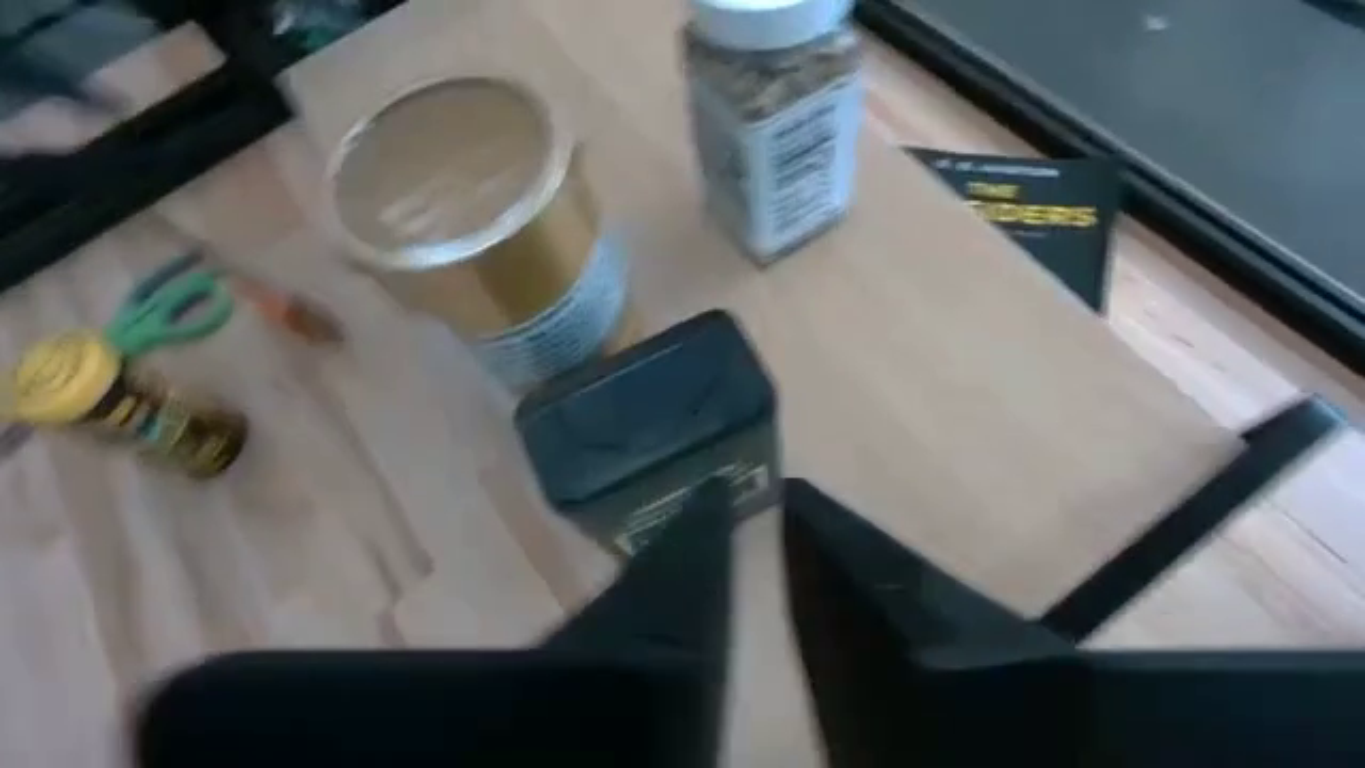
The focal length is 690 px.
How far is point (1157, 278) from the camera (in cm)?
39.9
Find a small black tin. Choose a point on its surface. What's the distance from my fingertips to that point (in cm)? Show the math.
Where the fingertips would meet: at (762, 505), depth ≈ 10.9 cm
Small black tin: at (640, 438), depth ≈ 15.3 cm
Forward = object depth - fingertip depth = 15.3 - 10.9 = 4.4 cm
Right of the fingertips ≈ -2.3 cm
Down from the fingertips ≈ -0.7 cm
Total distance = √(forward² + right² + down²) = √(4.4² + (-2.3)² + (-0.7)²) = 5.0 cm
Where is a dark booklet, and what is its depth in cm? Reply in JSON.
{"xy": [1014, 214], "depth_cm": 40.2}
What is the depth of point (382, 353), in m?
0.444
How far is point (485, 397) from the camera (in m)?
0.421
